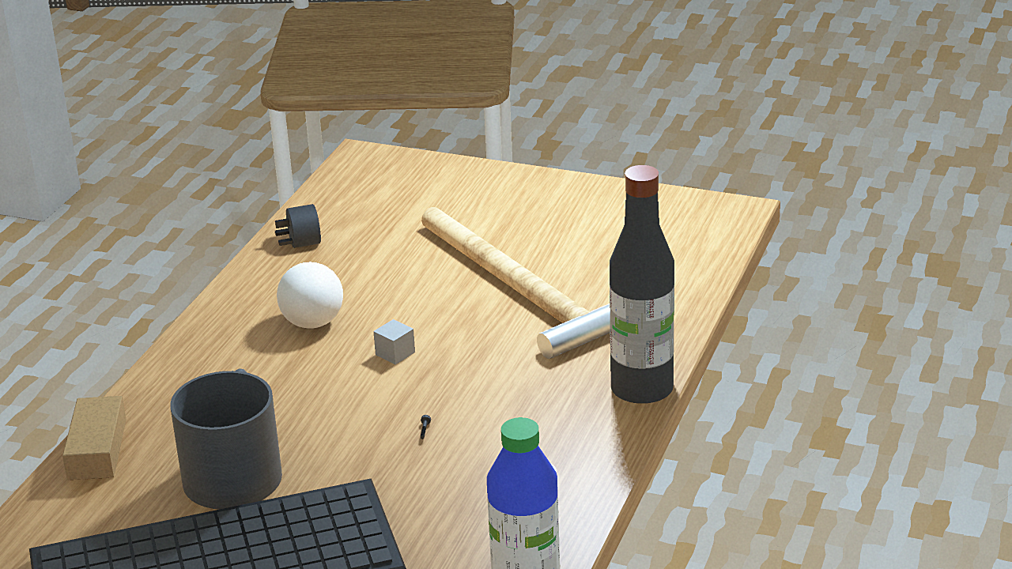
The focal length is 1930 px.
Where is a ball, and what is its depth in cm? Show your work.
Position in the image: (309, 295)
Opposite edges: (309, 262), (309, 328)
Size in pixels = 328 - 262 = 66 px
True size: about 6.5 cm
Depth = focal length * true size / size in pixels = 1930 * 6.5 / 66 = 190.1 cm
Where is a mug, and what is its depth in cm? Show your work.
Position in the image: (227, 451)
Opposite edges: (216, 372), (237, 505)
Size in pixels = sqrt((237 - 216)^2 + (505 - 372)^2) = 135 px
True size: about 12.3 cm
Depth = focal length * true size / size in pixels = 1930 * 12.3 / 135 = 175.8 cm
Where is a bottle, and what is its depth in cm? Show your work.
Position in the image: (642, 296)
Opposite edges: (609, 284), (674, 284)
Size in pixels = 674 - 609 = 65 px
True size: about 5.9 cm
Depth = focal length * true size / size in pixels = 1930 * 5.9 / 65 = 175.2 cm
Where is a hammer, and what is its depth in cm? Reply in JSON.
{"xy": [528, 285], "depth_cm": 197.4}
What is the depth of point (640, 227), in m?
1.74
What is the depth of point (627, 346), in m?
1.80
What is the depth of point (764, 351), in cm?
347.4
